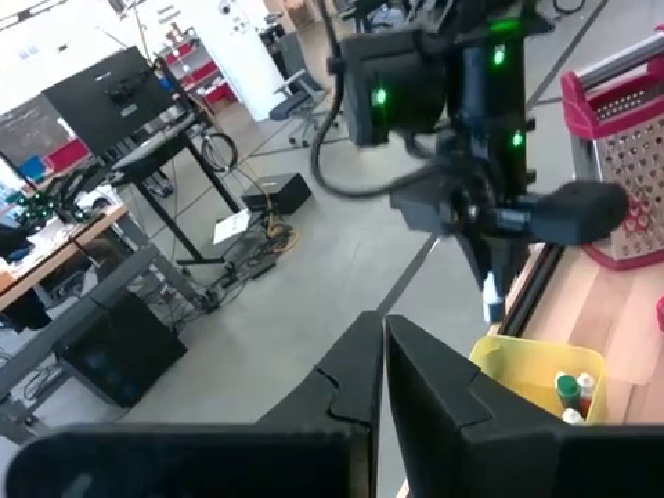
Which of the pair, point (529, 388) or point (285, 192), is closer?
point (529, 388)

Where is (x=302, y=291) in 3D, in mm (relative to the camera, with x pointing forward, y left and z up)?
(2568, 169, -242)

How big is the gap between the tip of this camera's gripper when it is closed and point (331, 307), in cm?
221.4

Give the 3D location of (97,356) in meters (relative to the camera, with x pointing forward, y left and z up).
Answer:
(2.419, 1.263, -0.578)

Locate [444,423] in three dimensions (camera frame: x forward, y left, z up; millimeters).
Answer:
(63, -16, -25)

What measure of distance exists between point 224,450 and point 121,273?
9.650 feet

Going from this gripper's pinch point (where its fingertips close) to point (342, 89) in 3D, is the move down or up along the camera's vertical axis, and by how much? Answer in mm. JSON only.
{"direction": "up", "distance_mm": 137}

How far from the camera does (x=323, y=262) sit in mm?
2703

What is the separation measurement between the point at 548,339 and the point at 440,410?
51.8 centimetres

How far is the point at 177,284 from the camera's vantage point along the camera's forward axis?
2884mm

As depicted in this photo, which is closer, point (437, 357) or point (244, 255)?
point (437, 357)

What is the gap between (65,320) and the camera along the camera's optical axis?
2.46m

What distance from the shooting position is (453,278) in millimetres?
2009

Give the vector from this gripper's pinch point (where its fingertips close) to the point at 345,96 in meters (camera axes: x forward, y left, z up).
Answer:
(0.206, 0.003, 0.128)

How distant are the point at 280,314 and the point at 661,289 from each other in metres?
2.13

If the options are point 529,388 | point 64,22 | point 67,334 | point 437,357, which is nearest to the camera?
point 437,357

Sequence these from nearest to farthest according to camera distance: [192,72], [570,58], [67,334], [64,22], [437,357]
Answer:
[437,357] < [67,334] < [570,58] < [64,22] < [192,72]

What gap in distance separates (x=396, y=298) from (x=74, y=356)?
5.595 feet

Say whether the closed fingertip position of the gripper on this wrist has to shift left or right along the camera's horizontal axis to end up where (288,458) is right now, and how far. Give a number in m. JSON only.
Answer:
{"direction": "left", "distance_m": 0.016}

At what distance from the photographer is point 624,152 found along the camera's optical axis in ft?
1.54

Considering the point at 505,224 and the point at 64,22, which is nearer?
the point at 505,224

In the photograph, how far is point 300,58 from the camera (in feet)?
14.77

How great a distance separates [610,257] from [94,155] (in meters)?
2.77

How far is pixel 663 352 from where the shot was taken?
0.44 metres

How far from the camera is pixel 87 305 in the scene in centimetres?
249.6

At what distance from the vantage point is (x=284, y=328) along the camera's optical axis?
2.37 metres

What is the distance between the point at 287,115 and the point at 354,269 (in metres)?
2.77
